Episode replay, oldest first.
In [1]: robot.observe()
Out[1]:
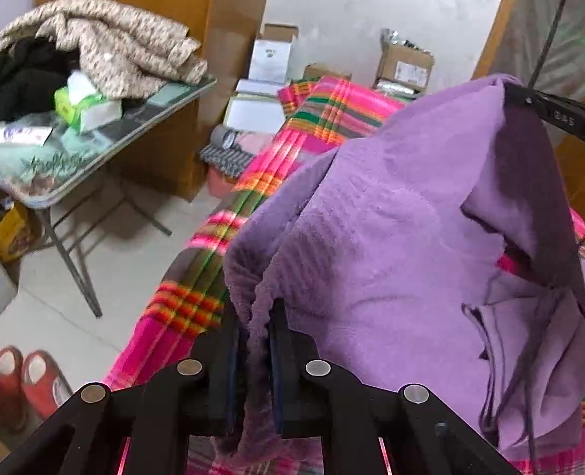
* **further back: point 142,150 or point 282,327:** Point 142,150.
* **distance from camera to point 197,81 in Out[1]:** 66.3 centimetres.
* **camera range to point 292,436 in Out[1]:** 6.3 centimetres.
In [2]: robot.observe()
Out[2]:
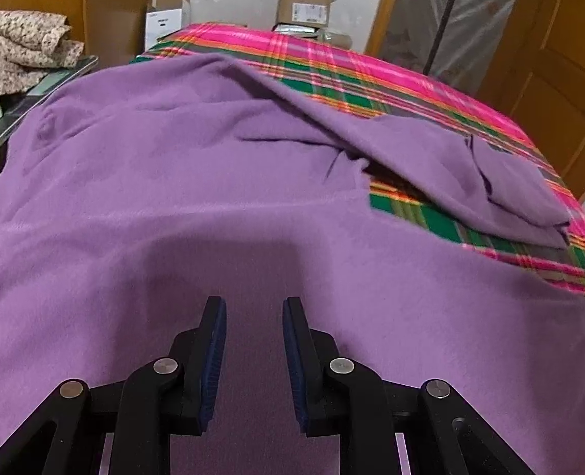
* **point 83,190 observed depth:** 15.2 centimetres.
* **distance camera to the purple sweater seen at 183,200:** 17.4 centimetres.
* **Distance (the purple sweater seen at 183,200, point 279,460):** 14.6 centimetres.
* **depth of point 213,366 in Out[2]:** 8.3 centimetres.
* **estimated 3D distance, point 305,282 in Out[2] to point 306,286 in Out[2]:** 0.3 centimetres.
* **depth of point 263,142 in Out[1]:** 115.3 centimetres.
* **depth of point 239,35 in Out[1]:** 98.6 centimetres.
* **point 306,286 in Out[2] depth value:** 16.6 centimetres.
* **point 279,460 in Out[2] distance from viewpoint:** 10.7 centimetres.
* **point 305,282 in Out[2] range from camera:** 16.8 centimetres.
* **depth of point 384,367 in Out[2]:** 14.7 centimetres.
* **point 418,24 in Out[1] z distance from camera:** 100.7 centimetres.
